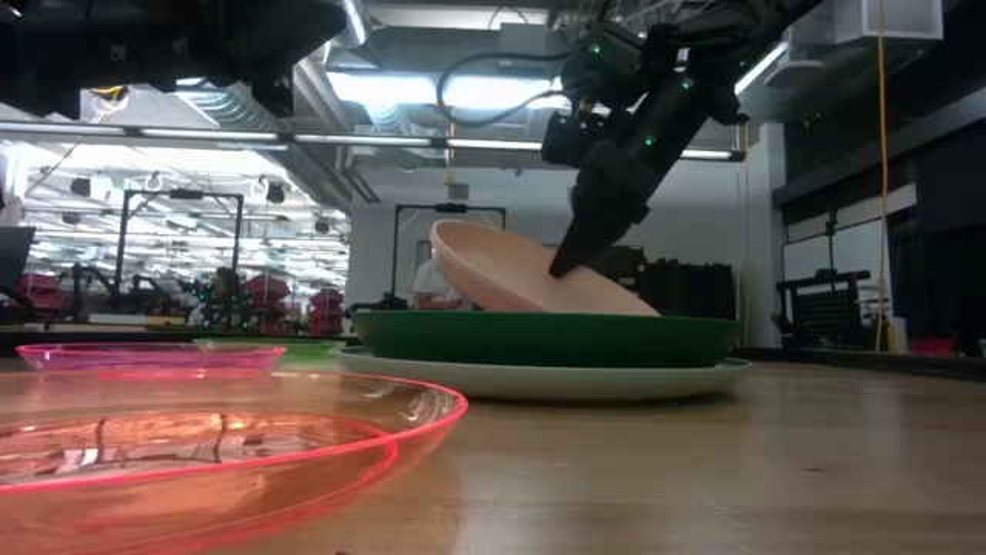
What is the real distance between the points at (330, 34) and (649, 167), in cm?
24.2
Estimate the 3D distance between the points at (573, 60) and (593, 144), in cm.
13.6
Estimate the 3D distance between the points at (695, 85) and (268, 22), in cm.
33.4
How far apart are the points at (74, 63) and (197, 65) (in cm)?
7.9
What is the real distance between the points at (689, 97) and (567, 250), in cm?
16.5
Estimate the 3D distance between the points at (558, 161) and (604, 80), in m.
0.081
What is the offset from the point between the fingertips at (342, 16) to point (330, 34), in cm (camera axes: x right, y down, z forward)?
-1.0, 1.0, 0.5
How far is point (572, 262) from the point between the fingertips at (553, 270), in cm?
1.9
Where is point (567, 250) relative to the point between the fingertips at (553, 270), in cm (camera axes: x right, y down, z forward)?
1.1, -1.8, -1.0
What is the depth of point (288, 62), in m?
0.357
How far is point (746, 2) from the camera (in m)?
0.422
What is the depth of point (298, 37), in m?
0.337
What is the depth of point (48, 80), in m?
0.339
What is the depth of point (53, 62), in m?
0.331
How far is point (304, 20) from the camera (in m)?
0.333
